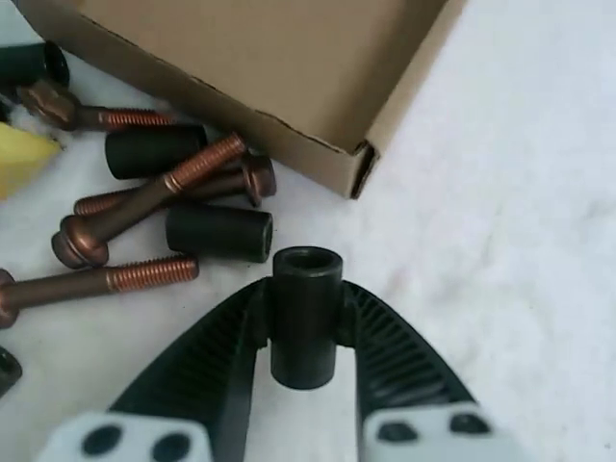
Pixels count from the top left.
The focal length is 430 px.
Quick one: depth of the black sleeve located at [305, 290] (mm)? approximately 117 millimetres
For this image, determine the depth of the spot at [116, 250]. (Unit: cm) approximately 16.4 centimetres
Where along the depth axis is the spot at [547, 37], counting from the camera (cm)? approximately 20.2 centimetres
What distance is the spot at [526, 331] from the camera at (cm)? approximately 16.1 centimetres
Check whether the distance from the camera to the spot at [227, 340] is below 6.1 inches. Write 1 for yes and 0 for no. 1
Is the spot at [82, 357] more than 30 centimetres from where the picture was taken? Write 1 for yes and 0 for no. 0
